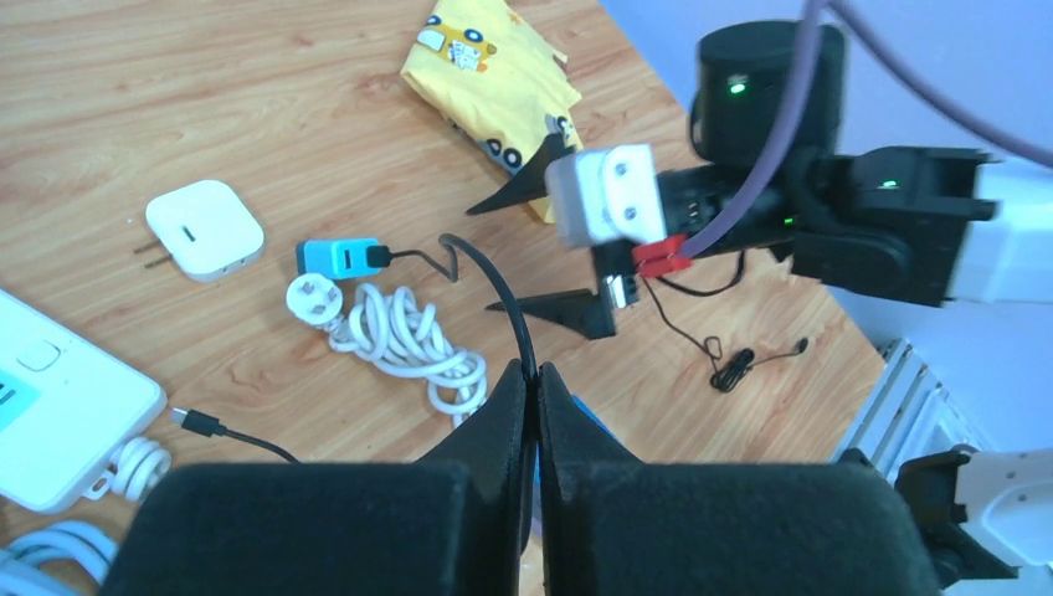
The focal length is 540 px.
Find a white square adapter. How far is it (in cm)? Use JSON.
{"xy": [206, 229], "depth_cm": 36.5}
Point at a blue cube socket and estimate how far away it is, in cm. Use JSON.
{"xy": [330, 257], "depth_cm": 36.7}
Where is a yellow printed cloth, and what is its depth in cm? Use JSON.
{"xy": [484, 65], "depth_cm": 50.5}
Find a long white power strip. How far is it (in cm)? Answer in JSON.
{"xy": [82, 402], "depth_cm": 28.8}
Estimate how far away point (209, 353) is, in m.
0.351
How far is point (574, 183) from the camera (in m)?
0.236
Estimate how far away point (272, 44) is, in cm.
46.5
